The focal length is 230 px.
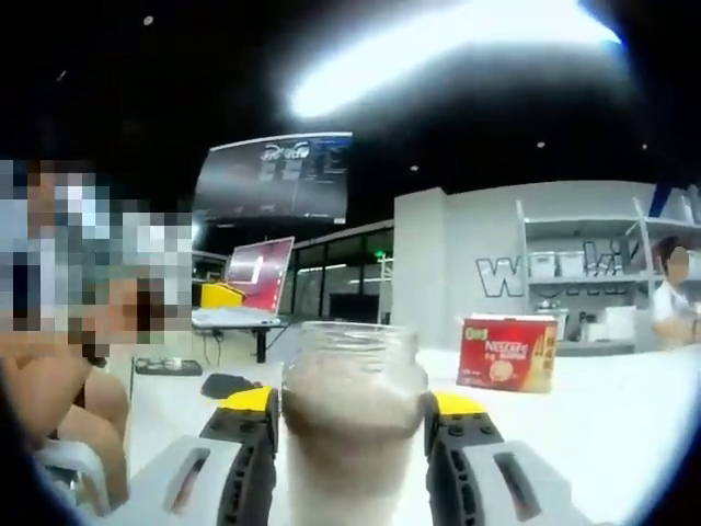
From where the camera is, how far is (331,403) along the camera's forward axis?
0.235 ft

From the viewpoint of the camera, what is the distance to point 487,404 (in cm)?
28.0

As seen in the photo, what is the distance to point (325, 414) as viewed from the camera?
2.78 inches

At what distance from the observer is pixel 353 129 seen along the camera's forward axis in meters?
1.821

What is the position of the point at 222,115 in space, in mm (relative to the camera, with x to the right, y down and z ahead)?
(-1195, -1550, 1480)

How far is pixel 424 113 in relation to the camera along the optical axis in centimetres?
155.7

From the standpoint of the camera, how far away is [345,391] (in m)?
0.073

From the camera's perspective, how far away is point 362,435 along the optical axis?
0.069 meters

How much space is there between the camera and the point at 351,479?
0.070 metres

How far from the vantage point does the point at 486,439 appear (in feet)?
0.182
